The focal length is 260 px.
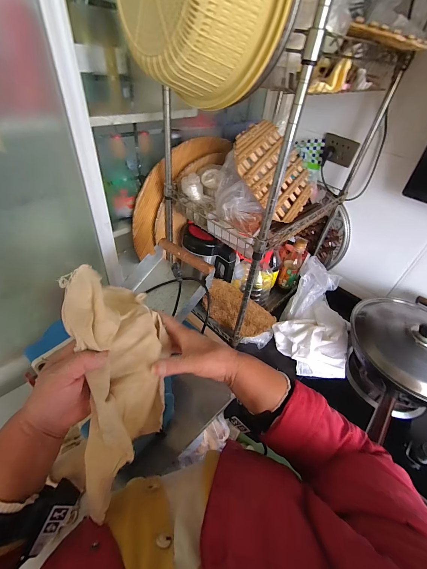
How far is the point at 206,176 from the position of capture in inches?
27.60

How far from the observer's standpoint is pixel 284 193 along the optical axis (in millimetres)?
696

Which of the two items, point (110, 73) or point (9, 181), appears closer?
point (9, 181)

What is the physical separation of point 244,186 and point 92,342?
506 millimetres

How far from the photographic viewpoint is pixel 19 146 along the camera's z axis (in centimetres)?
48.2

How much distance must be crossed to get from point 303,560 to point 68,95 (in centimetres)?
72.3

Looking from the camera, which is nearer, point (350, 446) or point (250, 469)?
point (250, 469)

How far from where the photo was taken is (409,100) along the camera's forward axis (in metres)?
0.734

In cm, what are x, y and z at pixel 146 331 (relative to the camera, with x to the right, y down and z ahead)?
(-8.8, 6.1, 33.4)

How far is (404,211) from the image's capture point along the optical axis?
858 mm

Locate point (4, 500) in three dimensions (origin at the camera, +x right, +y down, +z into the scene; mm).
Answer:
(-206, 213, 252)

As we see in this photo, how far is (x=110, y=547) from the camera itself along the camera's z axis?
0.251 metres

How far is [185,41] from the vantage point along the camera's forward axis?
0.322m

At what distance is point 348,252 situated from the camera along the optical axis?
1.093 meters

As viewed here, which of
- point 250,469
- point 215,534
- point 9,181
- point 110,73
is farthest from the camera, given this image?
point 110,73

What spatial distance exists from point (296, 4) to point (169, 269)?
50.4 centimetres

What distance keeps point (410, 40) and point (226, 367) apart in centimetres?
63.6

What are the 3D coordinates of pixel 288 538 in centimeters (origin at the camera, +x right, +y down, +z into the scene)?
(6.3, 21.2, 21.3)

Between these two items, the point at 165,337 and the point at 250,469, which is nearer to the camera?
the point at 250,469

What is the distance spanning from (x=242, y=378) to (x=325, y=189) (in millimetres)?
790

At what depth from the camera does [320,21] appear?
33.3cm

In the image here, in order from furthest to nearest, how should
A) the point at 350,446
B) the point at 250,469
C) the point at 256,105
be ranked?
1. the point at 256,105
2. the point at 350,446
3. the point at 250,469

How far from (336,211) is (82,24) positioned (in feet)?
2.767
